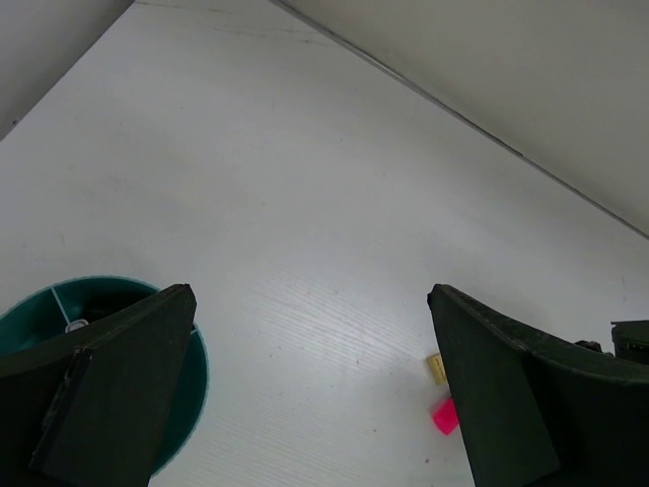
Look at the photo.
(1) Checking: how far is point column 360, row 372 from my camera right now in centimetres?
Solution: The distance from the camera to point column 360, row 372 is 43.4 cm.
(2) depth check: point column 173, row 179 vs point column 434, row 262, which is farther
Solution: Ranking point column 173, row 179 and point column 434, row 262 by depth, the farther comes out as point column 434, row 262.
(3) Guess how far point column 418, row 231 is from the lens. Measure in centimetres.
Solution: Looking through the camera, point column 418, row 231 is about 52.6 cm away.
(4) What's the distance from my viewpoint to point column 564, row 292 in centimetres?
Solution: Looking through the camera, point column 564, row 292 is about 59.2 cm away.
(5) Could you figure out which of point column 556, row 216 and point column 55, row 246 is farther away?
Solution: In terms of distance to the camera, between point column 556, row 216 and point column 55, row 246 the larger belongs to point column 556, row 216.
